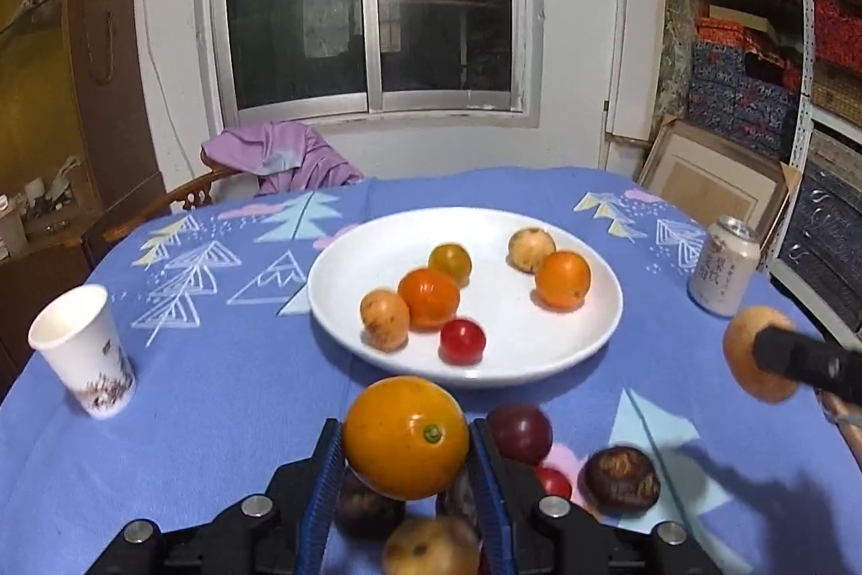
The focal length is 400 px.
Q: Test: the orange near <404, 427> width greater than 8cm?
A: no
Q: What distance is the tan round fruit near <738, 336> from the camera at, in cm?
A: 12.5cm
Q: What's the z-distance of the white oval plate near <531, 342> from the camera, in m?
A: 0.291m
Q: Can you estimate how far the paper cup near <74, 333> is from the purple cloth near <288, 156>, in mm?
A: 915mm
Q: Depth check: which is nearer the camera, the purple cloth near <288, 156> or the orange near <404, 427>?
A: the orange
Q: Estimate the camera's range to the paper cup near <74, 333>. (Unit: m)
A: 0.199m
